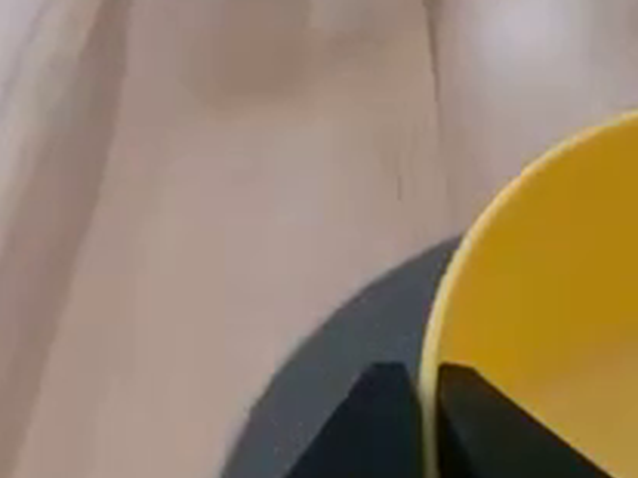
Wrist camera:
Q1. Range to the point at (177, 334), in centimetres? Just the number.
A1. 27.3

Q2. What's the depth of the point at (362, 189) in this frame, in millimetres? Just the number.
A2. 312

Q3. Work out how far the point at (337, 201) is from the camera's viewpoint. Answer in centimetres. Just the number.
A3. 30.9

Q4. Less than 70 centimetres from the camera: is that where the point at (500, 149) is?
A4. Yes.

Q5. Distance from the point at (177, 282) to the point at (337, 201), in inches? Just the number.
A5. 2.2

